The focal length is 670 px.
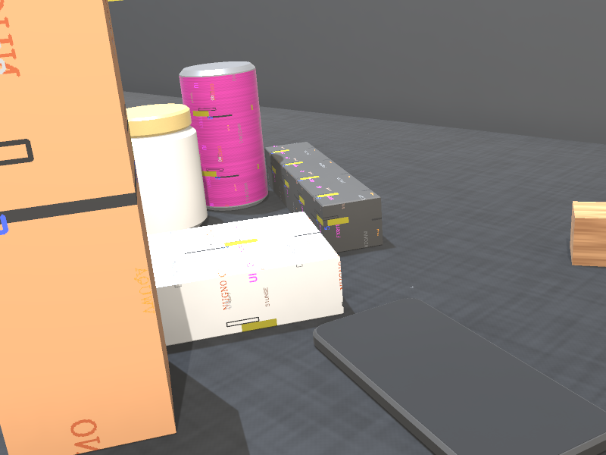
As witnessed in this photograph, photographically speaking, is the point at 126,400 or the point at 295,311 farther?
the point at 295,311

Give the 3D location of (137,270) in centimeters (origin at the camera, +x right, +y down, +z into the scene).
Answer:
(-6.6, 1.7, 26.9)

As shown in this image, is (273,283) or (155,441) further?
(273,283)

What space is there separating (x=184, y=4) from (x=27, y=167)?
100.3 centimetres

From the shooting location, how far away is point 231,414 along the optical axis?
1.010 ft

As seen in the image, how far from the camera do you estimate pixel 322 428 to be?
293 mm

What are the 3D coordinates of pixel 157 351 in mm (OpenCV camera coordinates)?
(-61, 52, 282)

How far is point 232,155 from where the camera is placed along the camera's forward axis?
1.882ft

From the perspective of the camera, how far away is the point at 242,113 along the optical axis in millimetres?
567

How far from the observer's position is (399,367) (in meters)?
0.318

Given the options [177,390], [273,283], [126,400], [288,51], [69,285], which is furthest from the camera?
[288,51]

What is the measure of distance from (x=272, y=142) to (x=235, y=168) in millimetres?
265

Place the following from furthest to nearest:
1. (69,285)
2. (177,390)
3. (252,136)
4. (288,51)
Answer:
(288,51) → (252,136) → (177,390) → (69,285)

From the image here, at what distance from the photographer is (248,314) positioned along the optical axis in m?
0.377

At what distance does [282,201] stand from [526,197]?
0.684 feet

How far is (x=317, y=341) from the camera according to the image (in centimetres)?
35.2

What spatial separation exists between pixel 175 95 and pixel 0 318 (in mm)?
1064

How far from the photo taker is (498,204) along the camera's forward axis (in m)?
0.552

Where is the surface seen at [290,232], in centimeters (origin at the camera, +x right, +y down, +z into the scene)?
(-0.8, 0.3, 42.2)

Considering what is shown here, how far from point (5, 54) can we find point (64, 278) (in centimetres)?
8.6

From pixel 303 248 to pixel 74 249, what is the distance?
16.1 cm

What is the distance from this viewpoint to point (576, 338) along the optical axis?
0.346m

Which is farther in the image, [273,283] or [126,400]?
[273,283]
